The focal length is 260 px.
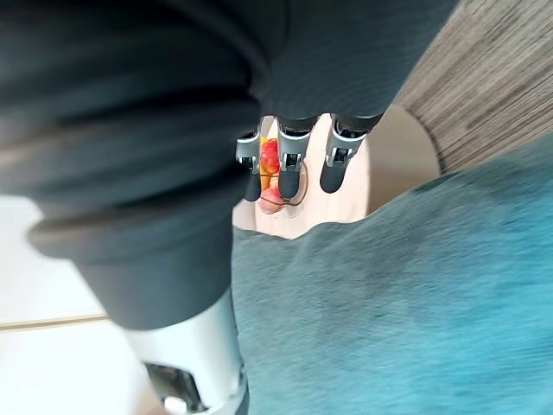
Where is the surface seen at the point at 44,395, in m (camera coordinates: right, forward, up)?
(-0.648, 0.739, -0.511)

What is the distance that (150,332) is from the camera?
0.070 m

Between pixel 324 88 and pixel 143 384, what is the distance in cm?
103.1

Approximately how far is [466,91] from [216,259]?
782 mm

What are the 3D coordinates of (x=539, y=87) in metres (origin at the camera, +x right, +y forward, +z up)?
(0.521, 0.492, 0.252)

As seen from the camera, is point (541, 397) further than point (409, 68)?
Yes

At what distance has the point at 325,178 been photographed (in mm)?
159

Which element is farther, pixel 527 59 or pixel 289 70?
pixel 527 59

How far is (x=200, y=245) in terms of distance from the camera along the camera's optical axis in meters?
0.063

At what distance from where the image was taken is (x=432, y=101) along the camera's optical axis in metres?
0.685

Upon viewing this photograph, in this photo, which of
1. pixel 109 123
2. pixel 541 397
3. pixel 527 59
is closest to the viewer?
pixel 109 123

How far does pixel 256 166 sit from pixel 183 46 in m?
0.104

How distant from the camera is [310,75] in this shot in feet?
0.209

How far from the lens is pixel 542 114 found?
488mm

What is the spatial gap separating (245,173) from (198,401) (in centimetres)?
7.1

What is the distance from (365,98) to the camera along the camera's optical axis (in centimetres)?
7.6

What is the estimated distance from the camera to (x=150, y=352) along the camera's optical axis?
7.3cm

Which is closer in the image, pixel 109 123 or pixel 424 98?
pixel 109 123

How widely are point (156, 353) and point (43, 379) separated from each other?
1022mm

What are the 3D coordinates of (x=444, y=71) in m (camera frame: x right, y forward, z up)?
(0.441, 0.657, 0.370)

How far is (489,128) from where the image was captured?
1.857 ft

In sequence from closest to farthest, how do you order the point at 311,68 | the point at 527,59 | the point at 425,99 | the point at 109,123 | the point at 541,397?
the point at 109,123
the point at 311,68
the point at 541,397
the point at 527,59
the point at 425,99

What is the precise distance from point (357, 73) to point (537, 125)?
2.195 feet
